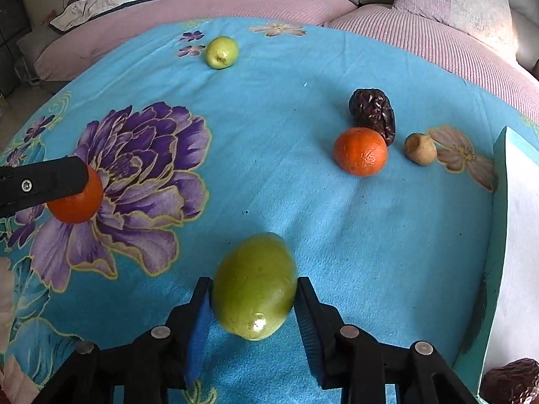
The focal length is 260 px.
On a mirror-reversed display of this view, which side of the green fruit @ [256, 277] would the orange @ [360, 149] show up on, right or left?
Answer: left
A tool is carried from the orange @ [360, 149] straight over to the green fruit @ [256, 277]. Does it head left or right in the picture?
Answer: left
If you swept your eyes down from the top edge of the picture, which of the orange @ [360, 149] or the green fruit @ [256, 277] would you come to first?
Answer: the orange
